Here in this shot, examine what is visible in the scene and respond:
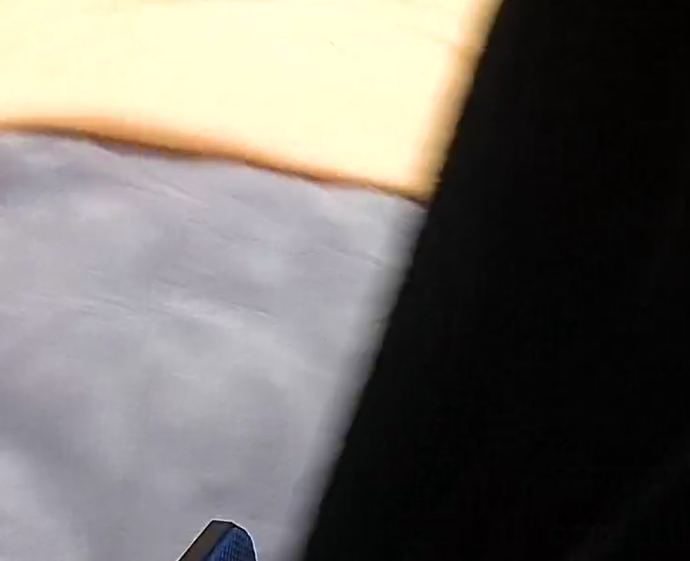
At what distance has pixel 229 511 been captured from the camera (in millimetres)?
150

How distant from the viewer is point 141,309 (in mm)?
191

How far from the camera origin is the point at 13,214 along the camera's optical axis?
0.206 m

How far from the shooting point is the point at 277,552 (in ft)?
0.474

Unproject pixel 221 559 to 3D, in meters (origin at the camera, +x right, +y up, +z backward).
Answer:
(-0.025, -0.049, -0.097)

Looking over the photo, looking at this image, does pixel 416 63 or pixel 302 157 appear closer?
pixel 302 157

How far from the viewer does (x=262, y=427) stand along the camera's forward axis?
0.561ft

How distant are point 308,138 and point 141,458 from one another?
0.168 meters

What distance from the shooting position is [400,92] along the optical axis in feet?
1.059

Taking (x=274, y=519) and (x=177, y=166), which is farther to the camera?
(x=177, y=166)

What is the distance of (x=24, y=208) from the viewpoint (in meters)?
0.209

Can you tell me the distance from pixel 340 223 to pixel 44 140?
0.142 m

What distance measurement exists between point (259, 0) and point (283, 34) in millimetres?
54

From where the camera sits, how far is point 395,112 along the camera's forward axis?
0.306 metres

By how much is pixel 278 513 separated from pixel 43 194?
0.159 m

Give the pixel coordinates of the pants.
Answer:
[659, 300]

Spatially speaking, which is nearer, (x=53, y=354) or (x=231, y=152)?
(x=53, y=354)

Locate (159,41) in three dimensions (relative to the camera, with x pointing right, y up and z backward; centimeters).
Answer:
(-11.0, 13.4, -29.9)
